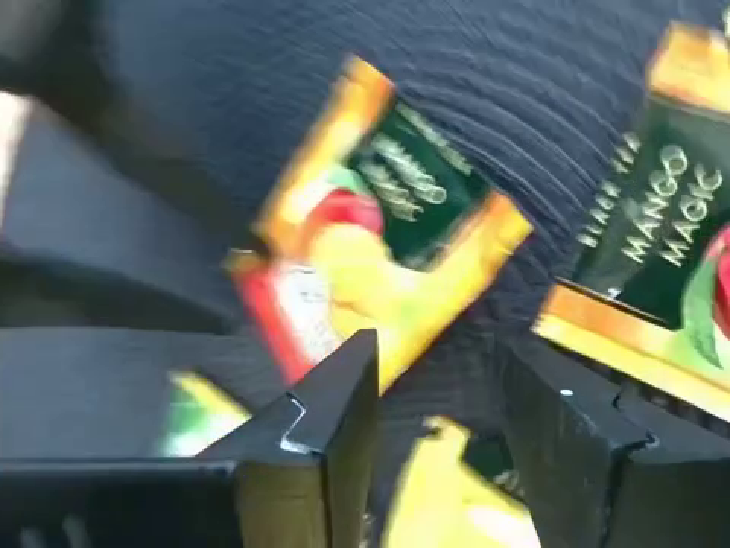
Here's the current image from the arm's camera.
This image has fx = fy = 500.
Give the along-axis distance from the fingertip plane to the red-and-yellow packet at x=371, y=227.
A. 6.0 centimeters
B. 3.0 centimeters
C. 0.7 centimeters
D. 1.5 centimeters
B
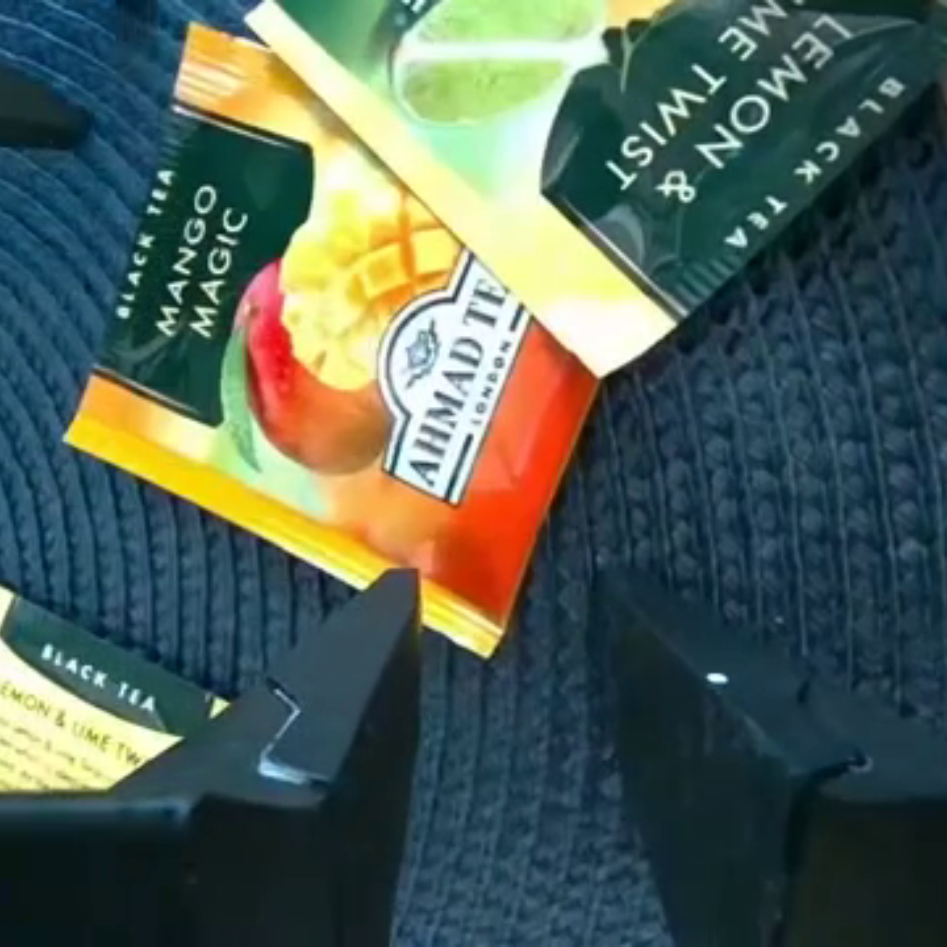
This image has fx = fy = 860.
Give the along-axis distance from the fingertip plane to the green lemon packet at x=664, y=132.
0.9 centimeters.
